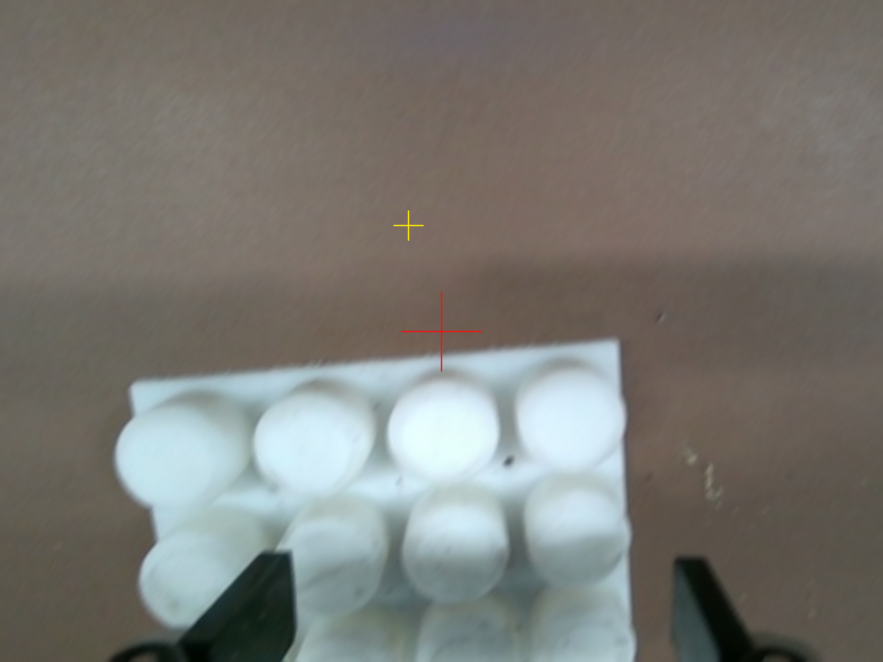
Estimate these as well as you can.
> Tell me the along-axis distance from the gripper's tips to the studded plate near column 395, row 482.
1.4 cm
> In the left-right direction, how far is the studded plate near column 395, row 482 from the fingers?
2.6 cm left
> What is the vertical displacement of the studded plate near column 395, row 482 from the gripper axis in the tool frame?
1.8 cm up
